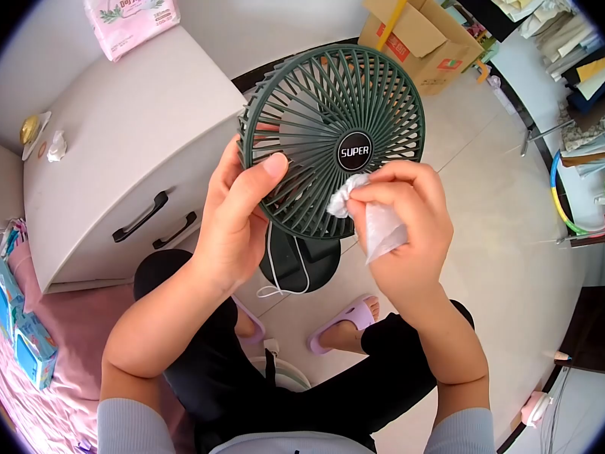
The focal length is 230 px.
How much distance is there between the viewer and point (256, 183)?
13.7 cm

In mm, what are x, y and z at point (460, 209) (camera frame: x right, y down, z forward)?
(1536, -180, 1888)

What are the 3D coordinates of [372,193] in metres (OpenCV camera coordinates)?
(0.051, -0.025, 0.162)

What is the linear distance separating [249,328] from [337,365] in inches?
11.72

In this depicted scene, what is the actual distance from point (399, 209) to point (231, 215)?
112mm

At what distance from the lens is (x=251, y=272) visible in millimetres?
198

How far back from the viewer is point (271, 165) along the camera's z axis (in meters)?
0.14

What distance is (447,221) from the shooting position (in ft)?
0.49

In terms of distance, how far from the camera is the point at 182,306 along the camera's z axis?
17.5 cm

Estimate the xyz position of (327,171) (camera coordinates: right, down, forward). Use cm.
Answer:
(1.9, -4.2, 17.0)

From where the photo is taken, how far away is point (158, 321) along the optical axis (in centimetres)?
17.6

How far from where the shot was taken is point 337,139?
0.517ft

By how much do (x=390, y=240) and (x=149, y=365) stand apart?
0.919 ft

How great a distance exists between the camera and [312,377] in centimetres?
62.0

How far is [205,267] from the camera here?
166 millimetres
